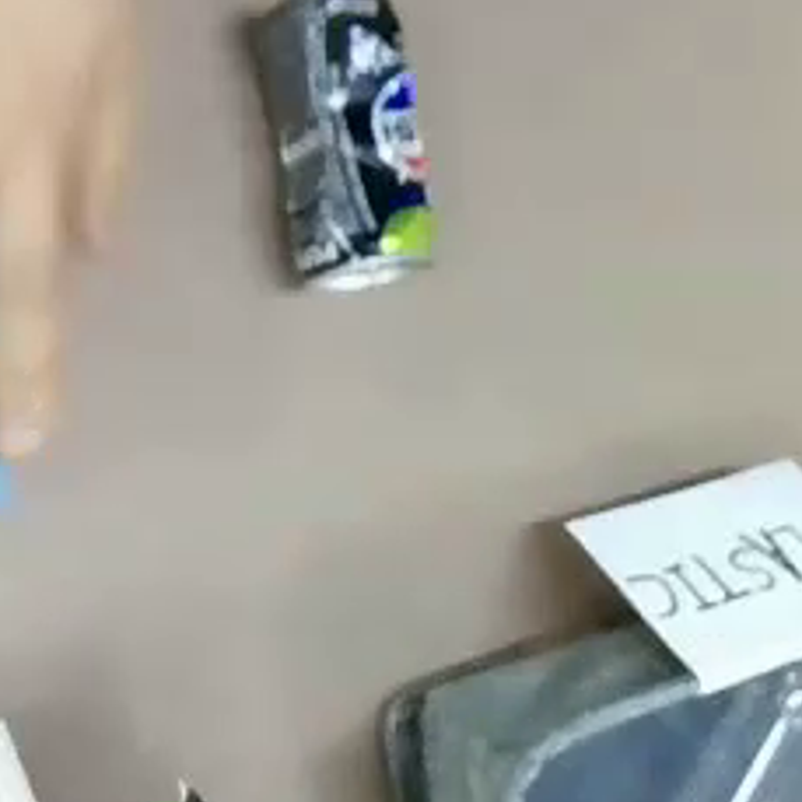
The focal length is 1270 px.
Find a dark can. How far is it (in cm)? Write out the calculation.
Pixel: (337, 82)
Endpoints: (277, 146), (419, 122)
Span in pixels = √((419 - 277)² + (146 - 122)²) = 144 px
Real span ≈ 5.5 cm
Depth = focal length × real span / span in pixels = 1270 × 5.5 / 144 = 48.5 cm
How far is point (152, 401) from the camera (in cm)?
45.8
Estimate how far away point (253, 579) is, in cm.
47.5
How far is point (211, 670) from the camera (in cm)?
46.7
